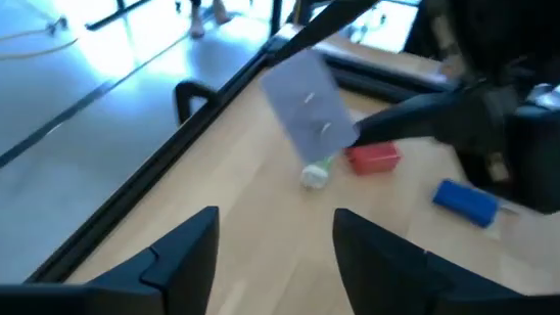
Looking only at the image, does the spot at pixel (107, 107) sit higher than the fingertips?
yes

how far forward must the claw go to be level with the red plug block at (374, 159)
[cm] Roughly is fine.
29

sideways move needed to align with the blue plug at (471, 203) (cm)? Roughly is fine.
right 25

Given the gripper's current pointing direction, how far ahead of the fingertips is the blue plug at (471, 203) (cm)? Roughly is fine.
24

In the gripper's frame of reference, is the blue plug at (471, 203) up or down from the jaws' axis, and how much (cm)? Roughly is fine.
down 12

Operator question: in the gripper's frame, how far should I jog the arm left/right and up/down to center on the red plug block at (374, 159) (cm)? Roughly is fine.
right 15 and down 8

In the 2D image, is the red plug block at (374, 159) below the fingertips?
no

